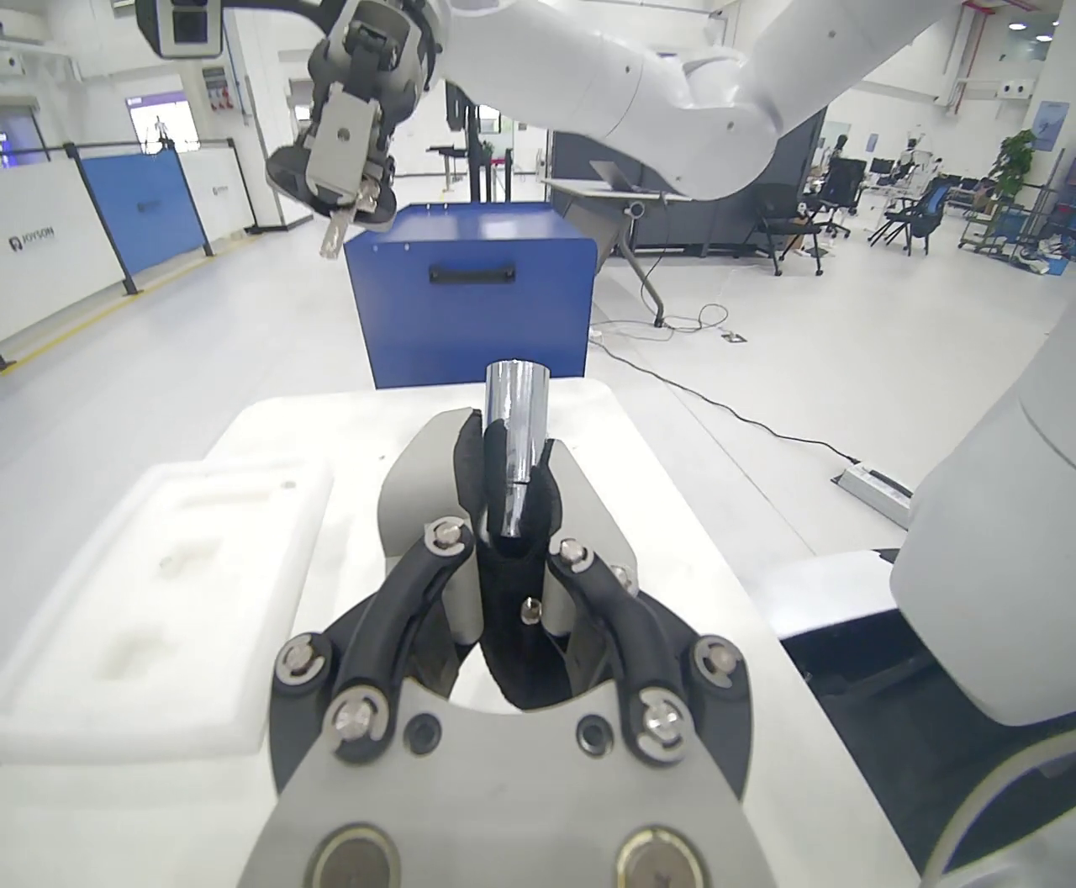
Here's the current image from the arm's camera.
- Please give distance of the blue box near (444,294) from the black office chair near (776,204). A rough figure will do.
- 178 inches
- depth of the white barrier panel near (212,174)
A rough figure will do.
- 170 inches
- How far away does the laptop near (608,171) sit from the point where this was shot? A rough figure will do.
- 94 inches
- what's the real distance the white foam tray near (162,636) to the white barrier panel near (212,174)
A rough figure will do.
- 240 inches
